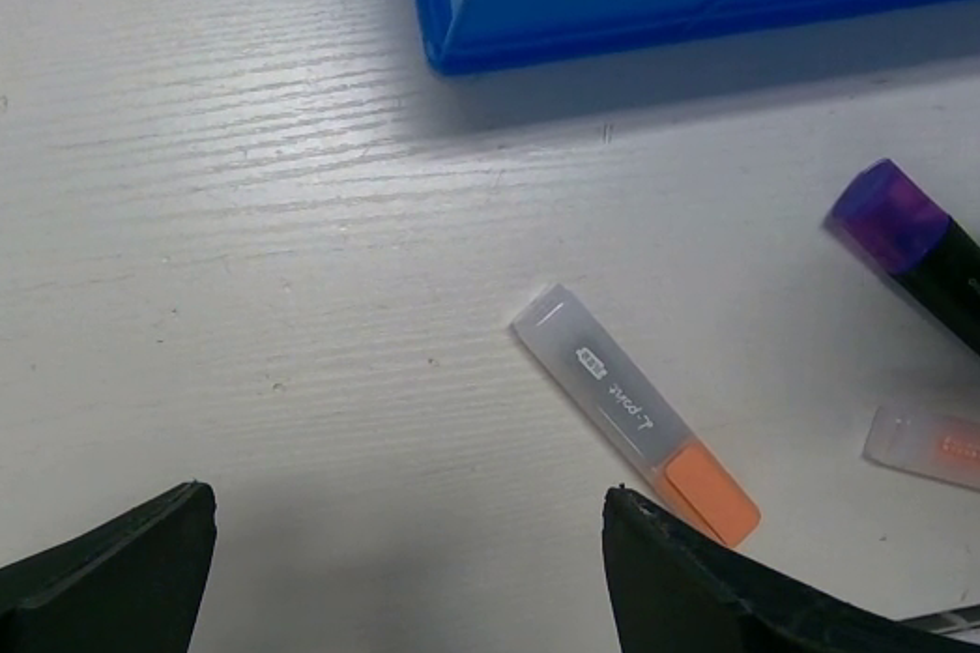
| the blue tray at [489, 15] distance from fingertips (metres) | 0.13 |
